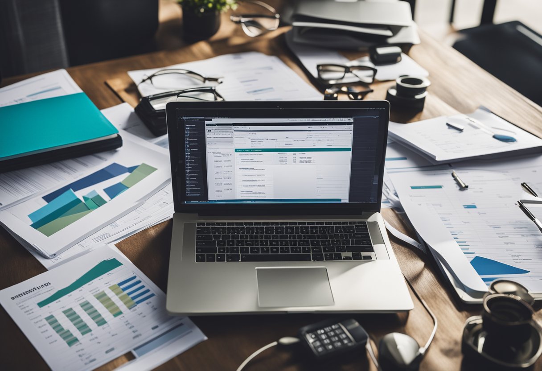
Input: Which is at a greater distance from the camera, the black-framed eyeglasses at (160, 101) or the laptop keyboard?
(A) the laptop keyboard (B) the black-framed eyeglasses
Output: (B) the black-framed eyeglasses
Input: The laptop — how wide is it in reality?
(A) 15 centimeters (B) 33 centimeters
Output: (B) 33 centimeters
Input: Compute the depth of the laptop in camera coordinates.
(A) 33 centimeters (B) 60 centimeters (C) 110 centimeters
Output: (C) 110 centimeters
